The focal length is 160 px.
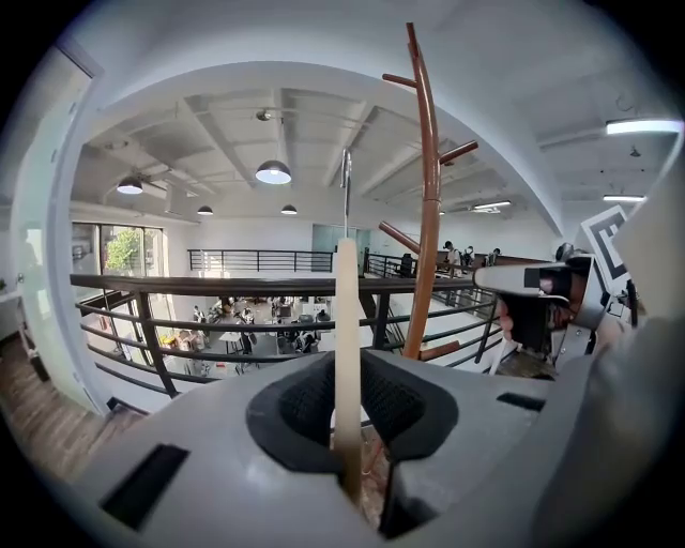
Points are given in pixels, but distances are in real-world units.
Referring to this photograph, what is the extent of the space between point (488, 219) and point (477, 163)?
8.704 feet

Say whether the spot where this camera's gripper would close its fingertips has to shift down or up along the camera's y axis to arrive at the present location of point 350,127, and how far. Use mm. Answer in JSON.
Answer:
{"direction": "up", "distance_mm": 3039}

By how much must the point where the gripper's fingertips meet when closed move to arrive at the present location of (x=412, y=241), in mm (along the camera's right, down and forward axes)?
(118, -111, 171)

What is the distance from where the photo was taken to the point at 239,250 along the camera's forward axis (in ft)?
16.986

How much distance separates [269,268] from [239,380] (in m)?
6.325

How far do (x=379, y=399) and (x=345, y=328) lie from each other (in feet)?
0.154

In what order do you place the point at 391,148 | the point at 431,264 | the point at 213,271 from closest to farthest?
1. the point at 431,264
2. the point at 391,148
3. the point at 213,271

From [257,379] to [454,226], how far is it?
24.192ft

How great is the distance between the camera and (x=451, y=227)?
228.02 inches

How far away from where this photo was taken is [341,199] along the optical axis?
5.945 meters

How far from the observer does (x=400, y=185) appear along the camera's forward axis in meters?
4.988

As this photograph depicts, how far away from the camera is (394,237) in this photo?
297 mm

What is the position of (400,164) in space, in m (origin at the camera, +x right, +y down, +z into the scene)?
(1.478, -2.826, 3.627)

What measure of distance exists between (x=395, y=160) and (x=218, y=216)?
596.2 centimetres

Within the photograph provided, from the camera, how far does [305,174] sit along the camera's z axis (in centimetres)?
482.1

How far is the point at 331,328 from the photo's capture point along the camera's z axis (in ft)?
2.639

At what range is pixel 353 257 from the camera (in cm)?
10.6

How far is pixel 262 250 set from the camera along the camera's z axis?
216.02 inches

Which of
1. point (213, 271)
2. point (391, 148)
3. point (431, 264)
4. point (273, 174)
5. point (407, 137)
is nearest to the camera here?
point (431, 264)

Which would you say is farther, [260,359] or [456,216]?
[456,216]

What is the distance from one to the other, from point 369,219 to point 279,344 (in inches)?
215.20

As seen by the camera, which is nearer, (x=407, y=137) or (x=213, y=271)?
(x=407, y=137)

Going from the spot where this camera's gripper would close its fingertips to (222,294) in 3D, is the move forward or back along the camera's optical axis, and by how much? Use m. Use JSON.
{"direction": "forward", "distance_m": 0.535}

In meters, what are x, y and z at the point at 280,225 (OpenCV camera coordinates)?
(-2.288, -1.718, 5.523)

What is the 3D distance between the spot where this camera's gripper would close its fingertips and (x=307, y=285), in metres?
0.652

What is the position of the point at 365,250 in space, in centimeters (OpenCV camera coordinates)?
(91.0, -91.6, 676.6)

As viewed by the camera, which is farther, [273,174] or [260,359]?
[273,174]
